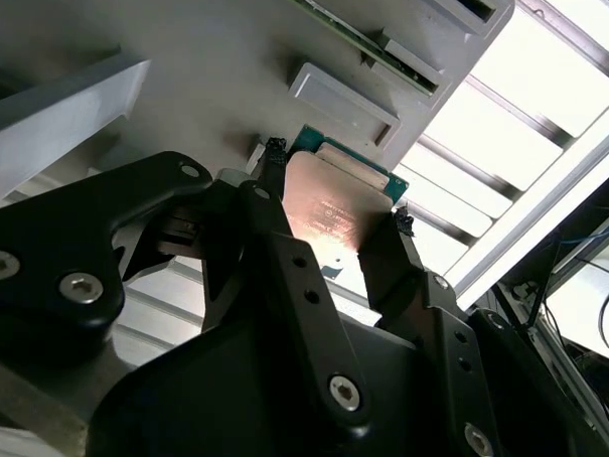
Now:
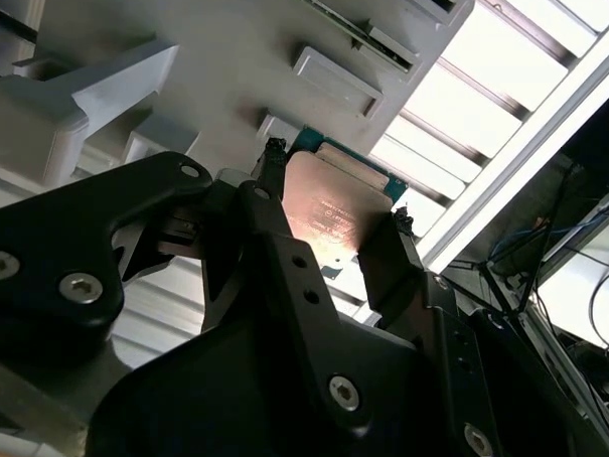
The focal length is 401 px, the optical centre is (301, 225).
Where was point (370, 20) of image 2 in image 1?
[385, 30]
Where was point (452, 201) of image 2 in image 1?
[476, 239]
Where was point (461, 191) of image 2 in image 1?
[488, 226]
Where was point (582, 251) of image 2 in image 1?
[592, 261]
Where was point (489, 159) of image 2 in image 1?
[521, 192]
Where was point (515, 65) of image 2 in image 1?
[559, 84]
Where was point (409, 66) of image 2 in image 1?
[433, 88]
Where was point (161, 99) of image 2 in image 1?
[130, 125]
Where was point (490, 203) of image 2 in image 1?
[520, 241]
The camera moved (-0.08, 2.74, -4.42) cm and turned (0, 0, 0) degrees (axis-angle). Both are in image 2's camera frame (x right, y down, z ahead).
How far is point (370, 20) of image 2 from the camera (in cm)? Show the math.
In image 1: (385, 30)
Lens distortion: small
Without the rotation = (385, 30) rotated by (0, 0, 0) degrees = (385, 30)
Shift in x = 385 - 370 = 15 px
Pixels from centre = 385 - 301 = 84 px
Depth = (focal length * move right - pixels from centre * move ahead) / shift = (401 * (-0.08) - 84 * (-4.42)) / 15 = (-32.08 - (-371.28)) / 15 = 339.2 / 15 = 22.6 cm
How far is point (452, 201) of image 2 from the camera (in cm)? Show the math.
In image 1: (476, 239)
Lens distortion: small
Without the rotation = (476, 239) rotated by (0, 0, 0) degrees = (476, 239)
Shift in y = 239 - 201 = 38 px
Pixels from centre = 239 - 225 = 14 px
Depth = (focal length * move down - pixels from centre * move ahead) / shift = (401 * 2.74 - 14 * (-4.42)) / 38 = (1098.74 - (-61.88)) / 38 = 1160.62 / 38 = 30.5 cm
